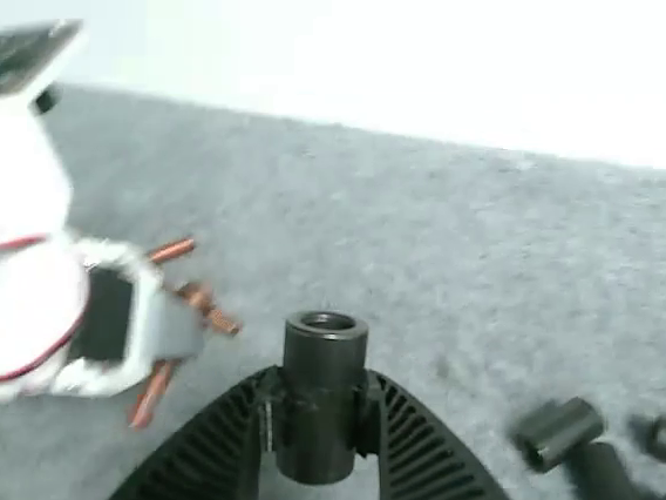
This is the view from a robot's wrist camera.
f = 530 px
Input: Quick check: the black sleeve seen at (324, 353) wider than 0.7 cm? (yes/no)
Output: Yes.
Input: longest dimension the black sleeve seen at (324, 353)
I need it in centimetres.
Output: Roughly 4.0 cm.
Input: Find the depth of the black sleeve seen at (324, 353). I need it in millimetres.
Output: Roughly 111 mm.
